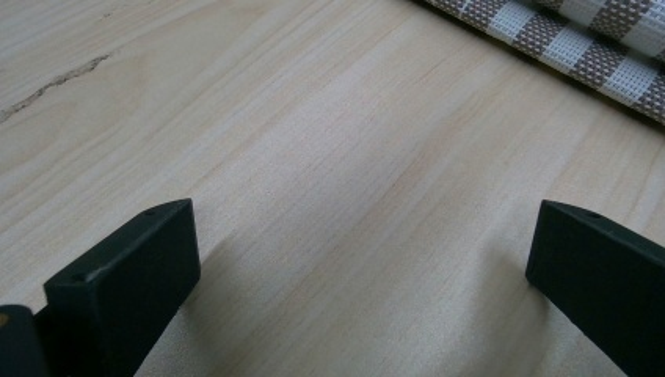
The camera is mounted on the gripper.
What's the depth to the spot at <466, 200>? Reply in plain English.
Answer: Somewhere near 107 mm.
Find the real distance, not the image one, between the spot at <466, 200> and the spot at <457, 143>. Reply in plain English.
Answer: That's roughly 21 mm.
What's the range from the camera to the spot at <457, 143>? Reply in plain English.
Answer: Roughly 117 mm from the viewpoint.
